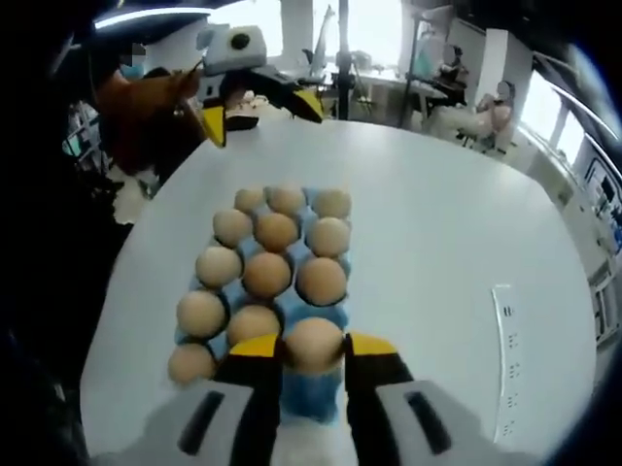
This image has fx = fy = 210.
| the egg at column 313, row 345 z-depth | 100 millimetres |
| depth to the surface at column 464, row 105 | 1429 millimetres |
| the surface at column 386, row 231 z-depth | 246 millimetres |
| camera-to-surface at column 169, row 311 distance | 175 millimetres |
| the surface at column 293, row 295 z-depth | 158 millimetres |
